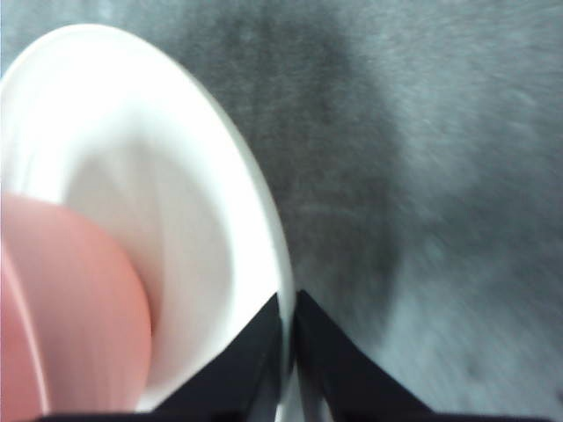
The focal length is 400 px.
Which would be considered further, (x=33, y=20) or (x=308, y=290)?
(x=33, y=20)

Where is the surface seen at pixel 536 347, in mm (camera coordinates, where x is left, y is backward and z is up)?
(-74, -120, -42)

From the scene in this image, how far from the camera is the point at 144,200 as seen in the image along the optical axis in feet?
0.497

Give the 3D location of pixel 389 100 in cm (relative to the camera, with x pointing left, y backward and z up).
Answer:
(-3.8, -14.9, 4.1)

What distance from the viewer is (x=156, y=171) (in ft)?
0.484

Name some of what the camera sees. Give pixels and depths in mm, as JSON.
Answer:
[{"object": "bowl", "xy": [62, 308], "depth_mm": 109}]

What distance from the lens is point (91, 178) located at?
16.4cm

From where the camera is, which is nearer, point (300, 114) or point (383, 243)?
point (383, 243)

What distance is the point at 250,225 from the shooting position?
0.415ft

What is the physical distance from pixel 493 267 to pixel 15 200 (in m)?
0.148

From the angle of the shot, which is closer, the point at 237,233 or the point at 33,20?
the point at 237,233

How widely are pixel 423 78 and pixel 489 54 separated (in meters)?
0.022

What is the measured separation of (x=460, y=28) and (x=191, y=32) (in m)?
0.138

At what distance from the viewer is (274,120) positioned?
179mm

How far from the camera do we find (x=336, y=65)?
163 mm

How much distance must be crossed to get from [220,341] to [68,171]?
0.327ft

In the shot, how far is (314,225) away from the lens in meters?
0.165

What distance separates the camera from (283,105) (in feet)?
0.579
